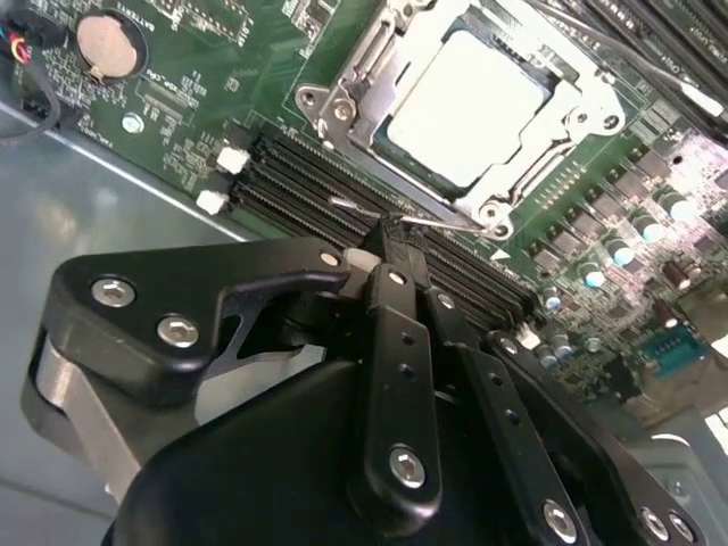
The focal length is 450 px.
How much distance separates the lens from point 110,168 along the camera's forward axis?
17.6cm

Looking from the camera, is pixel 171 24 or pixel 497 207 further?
pixel 497 207

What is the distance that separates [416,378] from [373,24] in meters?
0.12

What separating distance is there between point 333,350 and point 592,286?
0.470 feet

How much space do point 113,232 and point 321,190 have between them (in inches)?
3.47

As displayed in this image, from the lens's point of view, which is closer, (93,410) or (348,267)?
(93,410)

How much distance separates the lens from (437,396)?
9.3cm

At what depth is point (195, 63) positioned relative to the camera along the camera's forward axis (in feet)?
0.52

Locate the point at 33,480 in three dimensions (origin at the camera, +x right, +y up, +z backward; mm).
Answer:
(-178, -113, -241)

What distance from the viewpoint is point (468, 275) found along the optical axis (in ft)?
0.66

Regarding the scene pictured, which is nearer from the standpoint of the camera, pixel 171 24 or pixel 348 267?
pixel 348 267

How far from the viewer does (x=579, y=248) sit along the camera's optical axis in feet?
0.62

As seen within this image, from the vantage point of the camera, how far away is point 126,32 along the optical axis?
149mm

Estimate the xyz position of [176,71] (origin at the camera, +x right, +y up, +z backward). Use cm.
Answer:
(-6.6, 7.2, -16.1)

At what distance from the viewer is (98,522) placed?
0.748ft

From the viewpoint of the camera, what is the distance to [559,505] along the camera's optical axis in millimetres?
67

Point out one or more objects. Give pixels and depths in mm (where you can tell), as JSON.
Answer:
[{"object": "cpu cover", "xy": [354, 108], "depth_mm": 158}, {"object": "thin wire locking lever", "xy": [438, 223]}, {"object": "coin cell battery", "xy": [109, 43], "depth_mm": 151}]
